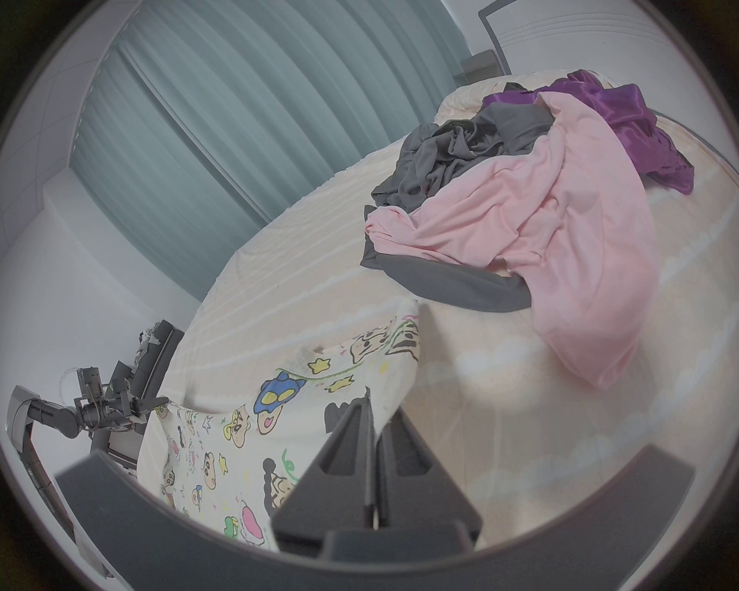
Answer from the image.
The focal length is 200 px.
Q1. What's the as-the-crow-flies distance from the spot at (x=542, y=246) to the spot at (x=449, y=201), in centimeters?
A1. 7.8 cm

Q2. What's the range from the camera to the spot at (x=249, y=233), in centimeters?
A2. 140.1 cm

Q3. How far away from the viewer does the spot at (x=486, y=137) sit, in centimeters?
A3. 16.9 cm

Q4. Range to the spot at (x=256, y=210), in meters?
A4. 1.280 m

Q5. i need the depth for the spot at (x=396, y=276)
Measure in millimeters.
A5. 203 mm

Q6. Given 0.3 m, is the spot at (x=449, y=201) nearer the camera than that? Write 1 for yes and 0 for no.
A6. 1

